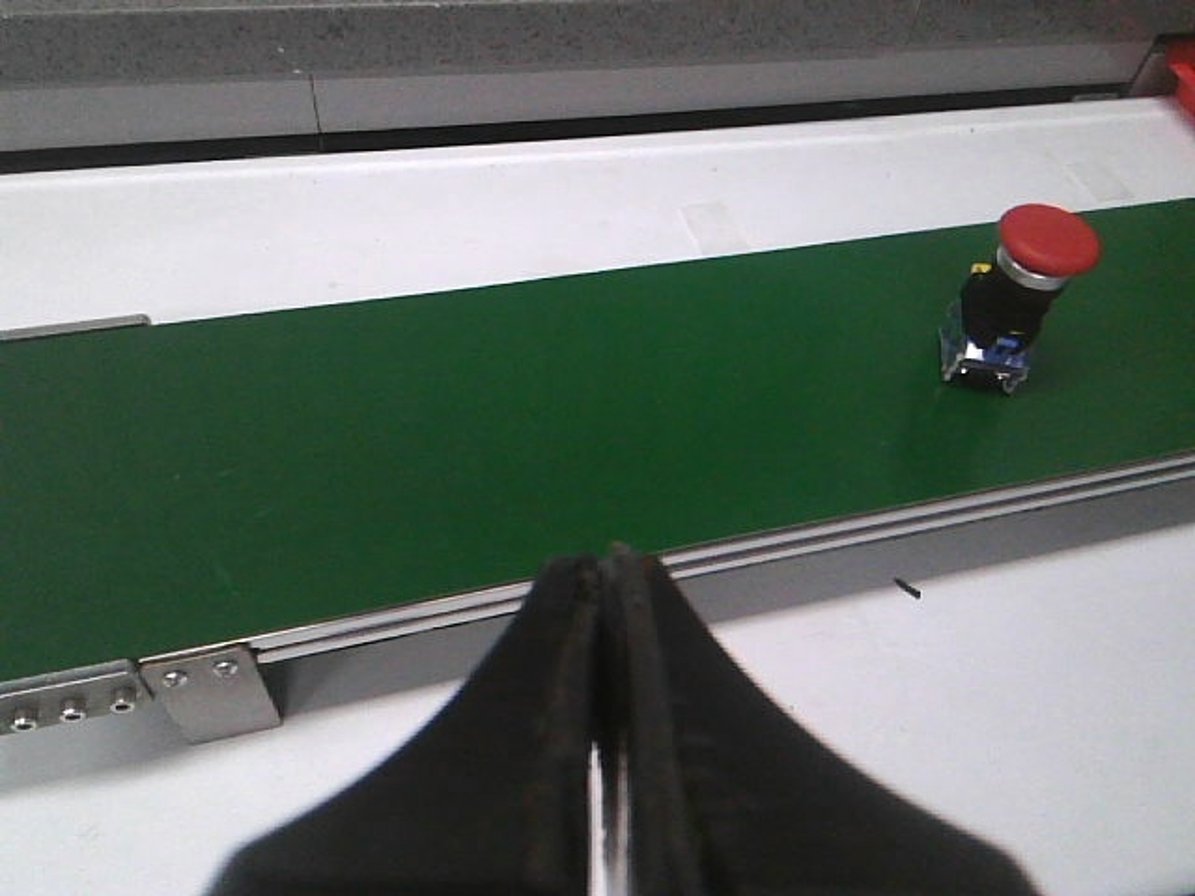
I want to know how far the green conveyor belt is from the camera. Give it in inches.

~13.3 inches

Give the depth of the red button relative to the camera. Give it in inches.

~13.6 inches

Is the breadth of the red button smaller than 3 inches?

Yes

